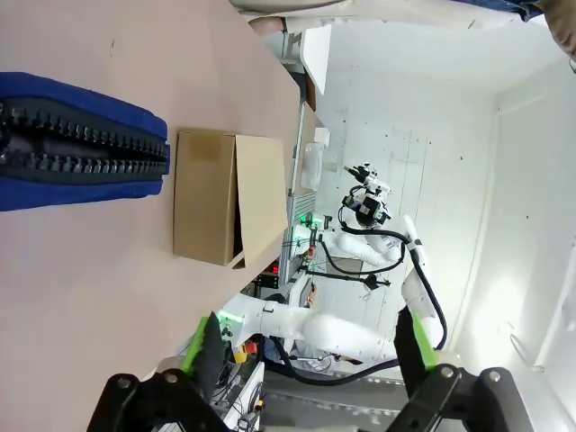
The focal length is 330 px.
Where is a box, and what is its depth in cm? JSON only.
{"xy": [230, 186], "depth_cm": 43.3}
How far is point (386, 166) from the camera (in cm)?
334.5
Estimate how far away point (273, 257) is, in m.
1.066
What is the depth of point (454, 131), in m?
3.069
